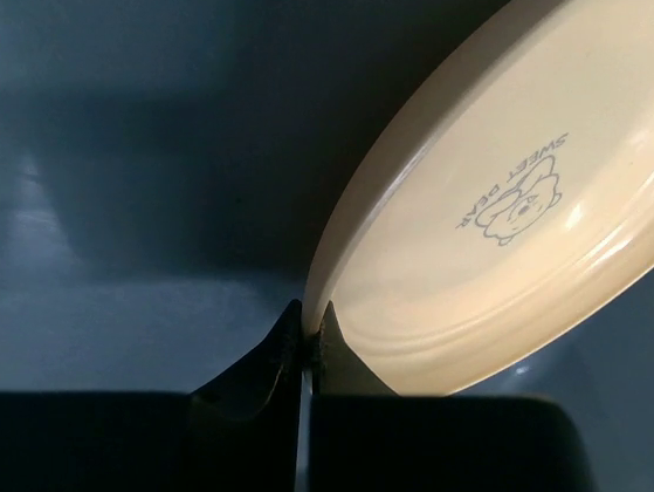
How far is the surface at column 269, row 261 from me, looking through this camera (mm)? 152
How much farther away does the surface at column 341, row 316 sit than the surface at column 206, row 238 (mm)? 25
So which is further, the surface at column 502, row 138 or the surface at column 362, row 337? surface at column 362, row 337
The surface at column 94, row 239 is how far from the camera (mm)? 119
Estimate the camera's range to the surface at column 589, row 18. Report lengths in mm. 113
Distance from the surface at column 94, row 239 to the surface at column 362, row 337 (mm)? 103
